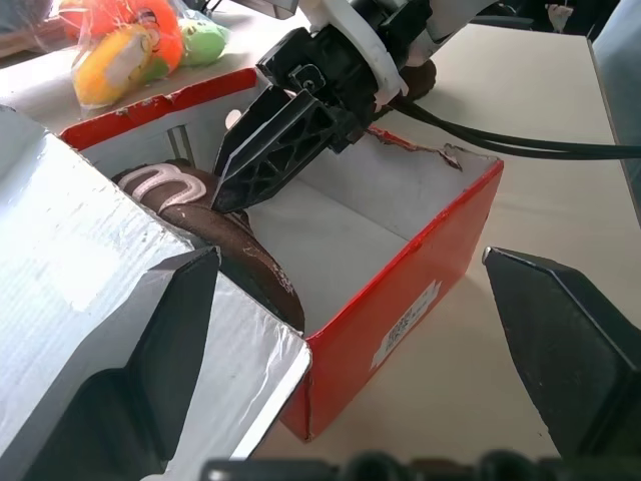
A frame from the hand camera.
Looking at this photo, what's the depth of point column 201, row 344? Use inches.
Maybe 3.7 in.
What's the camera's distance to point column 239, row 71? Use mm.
Roughly 242 mm.
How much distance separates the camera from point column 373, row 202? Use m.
Close to 0.239 m.
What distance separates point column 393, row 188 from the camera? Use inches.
8.6 in or so.
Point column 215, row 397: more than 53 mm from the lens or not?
yes
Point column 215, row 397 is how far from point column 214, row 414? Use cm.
0.4 cm
